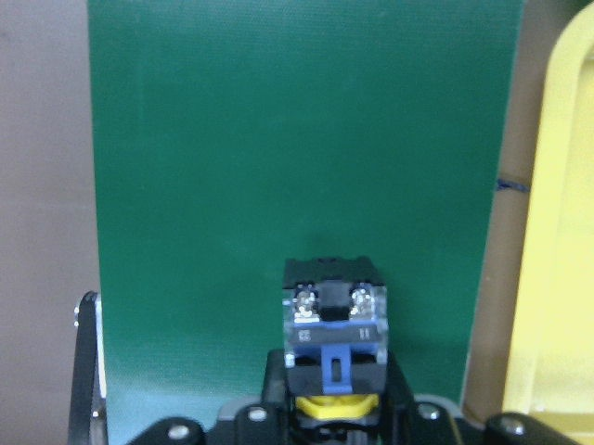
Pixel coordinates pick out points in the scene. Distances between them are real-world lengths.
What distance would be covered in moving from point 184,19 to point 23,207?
160 mm

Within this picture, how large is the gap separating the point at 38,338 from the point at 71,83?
0.505ft

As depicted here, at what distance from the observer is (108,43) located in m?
0.156

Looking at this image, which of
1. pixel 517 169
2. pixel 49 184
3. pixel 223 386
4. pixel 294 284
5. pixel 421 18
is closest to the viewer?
pixel 294 284

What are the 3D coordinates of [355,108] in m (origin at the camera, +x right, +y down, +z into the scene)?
(0.020, -0.042, 0.161)

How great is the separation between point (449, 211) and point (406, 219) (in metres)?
0.017

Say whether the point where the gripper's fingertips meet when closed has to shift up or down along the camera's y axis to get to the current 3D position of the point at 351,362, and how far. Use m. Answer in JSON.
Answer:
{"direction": "up", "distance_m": 0.019}

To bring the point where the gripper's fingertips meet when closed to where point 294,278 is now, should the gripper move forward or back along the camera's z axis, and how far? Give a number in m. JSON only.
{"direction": "back", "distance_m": 0.024}

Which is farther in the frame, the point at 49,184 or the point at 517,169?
the point at 49,184

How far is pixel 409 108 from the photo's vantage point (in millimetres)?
160

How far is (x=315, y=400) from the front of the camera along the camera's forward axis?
126 mm

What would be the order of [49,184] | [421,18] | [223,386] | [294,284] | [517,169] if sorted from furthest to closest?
[49,184] > [517,169] > [223,386] > [421,18] > [294,284]

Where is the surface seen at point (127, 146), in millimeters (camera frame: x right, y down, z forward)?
(-67, -28, 164)

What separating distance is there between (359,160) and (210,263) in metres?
0.072

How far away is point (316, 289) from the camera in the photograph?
12.9 centimetres

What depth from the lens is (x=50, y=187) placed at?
0.790ft

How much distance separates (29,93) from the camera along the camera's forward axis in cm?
23.0

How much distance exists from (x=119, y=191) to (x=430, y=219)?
12.2cm

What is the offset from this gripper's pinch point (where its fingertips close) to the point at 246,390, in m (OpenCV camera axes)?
(-0.035, 0.014, 0.026)

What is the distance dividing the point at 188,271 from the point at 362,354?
8.2 centimetres

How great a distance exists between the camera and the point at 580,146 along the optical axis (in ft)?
0.761

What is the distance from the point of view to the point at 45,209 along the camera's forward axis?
0.244m

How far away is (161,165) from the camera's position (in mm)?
165

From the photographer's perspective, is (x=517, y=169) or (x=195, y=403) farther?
(x=517, y=169)

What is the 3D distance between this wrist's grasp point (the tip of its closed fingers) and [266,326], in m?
0.036

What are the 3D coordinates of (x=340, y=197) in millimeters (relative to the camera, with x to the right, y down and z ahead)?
(15, -9, 168)

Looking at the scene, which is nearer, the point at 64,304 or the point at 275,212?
the point at 275,212
